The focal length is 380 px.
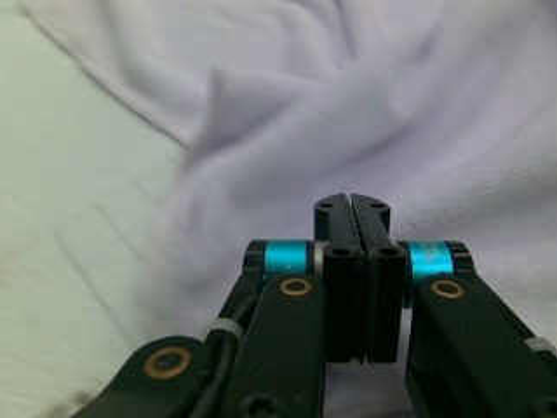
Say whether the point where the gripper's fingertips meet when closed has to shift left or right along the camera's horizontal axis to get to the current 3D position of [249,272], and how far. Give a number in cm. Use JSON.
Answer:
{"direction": "left", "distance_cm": 2.6}

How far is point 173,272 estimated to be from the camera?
0.507 ft

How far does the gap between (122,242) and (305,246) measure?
10.4 centimetres

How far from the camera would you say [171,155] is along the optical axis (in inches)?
7.48

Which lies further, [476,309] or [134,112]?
[134,112]

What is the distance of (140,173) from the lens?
18.5 cm

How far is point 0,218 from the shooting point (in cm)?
17.7

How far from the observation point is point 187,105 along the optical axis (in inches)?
8.23

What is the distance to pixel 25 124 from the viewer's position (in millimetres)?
210

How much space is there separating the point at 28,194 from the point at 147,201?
2.21 inches

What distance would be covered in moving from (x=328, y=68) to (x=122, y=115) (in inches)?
4.58

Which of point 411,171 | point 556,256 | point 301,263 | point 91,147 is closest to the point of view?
point 301,263

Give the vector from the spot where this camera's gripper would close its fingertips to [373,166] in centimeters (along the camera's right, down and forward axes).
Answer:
(2.5, -2.8, 6.3)

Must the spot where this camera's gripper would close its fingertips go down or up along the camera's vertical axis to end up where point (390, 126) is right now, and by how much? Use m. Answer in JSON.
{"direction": "up", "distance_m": 0.048}

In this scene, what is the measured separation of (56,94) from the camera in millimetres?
222

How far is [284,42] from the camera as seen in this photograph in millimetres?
236

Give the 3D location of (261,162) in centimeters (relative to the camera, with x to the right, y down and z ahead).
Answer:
(-0.7, -2.0, 16.6)

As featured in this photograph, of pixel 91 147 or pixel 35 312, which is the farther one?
pixel 91 147

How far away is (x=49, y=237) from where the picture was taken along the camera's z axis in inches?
6.66

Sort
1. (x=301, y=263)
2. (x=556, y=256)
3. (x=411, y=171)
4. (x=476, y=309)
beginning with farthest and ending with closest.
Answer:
(x=411, y=171)
(x=556, y=256)
(x=301, y=263)
(x=476, y=309)

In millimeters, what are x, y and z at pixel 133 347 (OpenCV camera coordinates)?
(-52, 50, 140)

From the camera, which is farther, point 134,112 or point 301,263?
point 134,112

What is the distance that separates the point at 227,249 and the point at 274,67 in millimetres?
121

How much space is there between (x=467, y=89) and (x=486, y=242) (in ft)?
0.32

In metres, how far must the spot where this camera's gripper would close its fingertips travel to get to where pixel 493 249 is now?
0.07

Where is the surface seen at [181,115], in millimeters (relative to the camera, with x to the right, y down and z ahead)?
(-50, -49, 205)

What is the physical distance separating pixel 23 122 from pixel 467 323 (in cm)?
23.2
